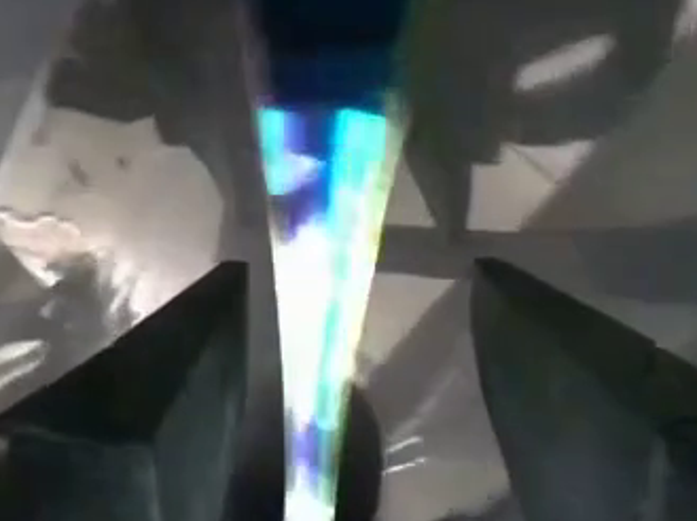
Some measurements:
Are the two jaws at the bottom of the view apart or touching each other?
The two jaws are apart.
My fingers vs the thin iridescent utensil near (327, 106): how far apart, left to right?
0.6 cm left, more or less.
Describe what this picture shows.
A long, narrow, shiny object with blue, teal and white colours is seen between two dark gripper jaws, against a blurry grey and pale background with glossy reflections.
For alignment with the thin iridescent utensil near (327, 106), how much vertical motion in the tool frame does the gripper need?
Go 3.0 cm up.
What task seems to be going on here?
Handling a thin, shiny object
